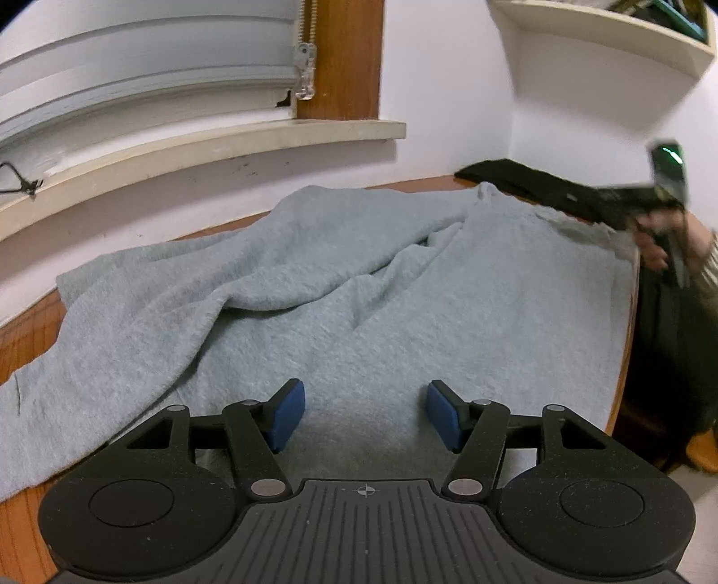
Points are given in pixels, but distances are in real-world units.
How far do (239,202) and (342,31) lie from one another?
10.95 inches

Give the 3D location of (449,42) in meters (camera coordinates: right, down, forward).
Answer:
(0.164, -0.529, 0.503)

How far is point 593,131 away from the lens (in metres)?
0.67

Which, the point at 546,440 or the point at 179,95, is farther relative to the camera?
the point at 179,95

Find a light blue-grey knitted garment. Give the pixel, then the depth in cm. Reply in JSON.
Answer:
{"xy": [340, 287], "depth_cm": 22.0}

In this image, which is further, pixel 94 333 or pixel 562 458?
pixel 94 333

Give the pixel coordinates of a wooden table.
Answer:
[27,341]

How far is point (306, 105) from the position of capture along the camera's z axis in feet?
1.44

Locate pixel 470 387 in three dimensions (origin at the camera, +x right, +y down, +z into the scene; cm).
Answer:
(5.2, 4.0, 16.3)

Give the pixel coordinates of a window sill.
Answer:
(202, 148)

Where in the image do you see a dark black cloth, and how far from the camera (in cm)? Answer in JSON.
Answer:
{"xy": [515, 178], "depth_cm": 67.1}

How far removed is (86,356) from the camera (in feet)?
0.51

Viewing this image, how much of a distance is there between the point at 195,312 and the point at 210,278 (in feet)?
0.17

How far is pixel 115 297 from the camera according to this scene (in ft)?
0.64

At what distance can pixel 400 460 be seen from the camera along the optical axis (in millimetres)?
127

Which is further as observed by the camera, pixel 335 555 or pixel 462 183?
pixel 462 183

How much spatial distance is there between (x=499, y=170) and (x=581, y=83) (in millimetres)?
393

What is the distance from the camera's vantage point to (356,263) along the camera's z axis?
25.0 centimetres

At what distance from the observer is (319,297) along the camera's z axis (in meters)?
0.22

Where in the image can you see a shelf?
(605, 32)

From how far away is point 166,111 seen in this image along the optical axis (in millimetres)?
323

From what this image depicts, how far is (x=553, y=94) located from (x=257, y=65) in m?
0.79
